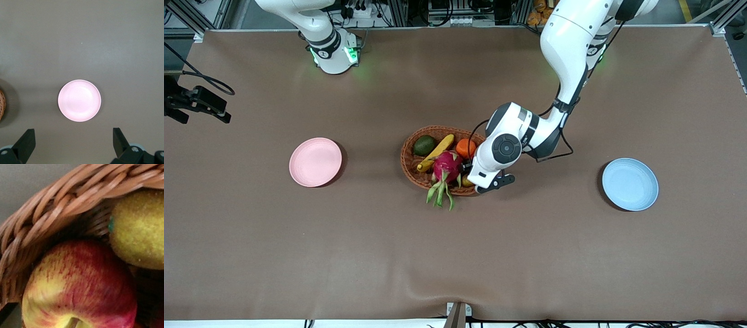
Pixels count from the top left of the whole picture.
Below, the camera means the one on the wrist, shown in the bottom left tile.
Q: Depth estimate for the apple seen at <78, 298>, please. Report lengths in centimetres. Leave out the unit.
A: 14.7
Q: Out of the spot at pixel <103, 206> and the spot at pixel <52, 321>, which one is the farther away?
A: spot at pixel <103, 206>
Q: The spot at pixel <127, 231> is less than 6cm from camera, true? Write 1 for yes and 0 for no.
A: 0
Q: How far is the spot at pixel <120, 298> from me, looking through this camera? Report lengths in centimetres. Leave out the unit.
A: 15.1
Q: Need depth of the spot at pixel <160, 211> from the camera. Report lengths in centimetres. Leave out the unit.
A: 13.0
